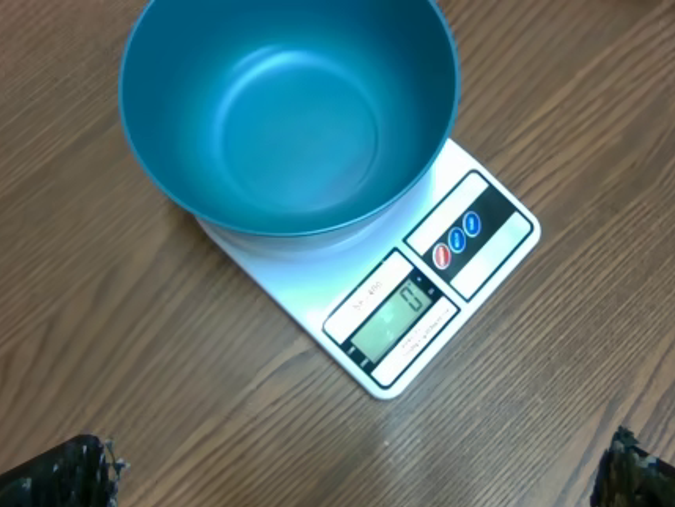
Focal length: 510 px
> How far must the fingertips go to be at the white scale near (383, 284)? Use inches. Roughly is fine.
8
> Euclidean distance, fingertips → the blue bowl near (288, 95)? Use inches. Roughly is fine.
11
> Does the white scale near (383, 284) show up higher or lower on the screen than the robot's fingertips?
Higher
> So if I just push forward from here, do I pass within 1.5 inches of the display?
No
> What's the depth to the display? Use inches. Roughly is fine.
12
